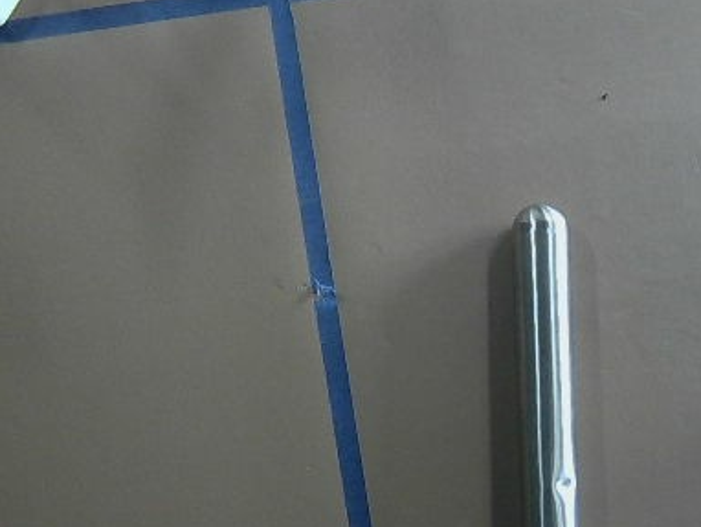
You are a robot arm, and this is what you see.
### What's the range from the camera to the point at (59, 254)?
389 mm

### What's the 3D distance the point at (59, 254) to the point at (210, 54)?
110 mm

### How far away from the viewer does the point at (467, 516) sit?
370 mm

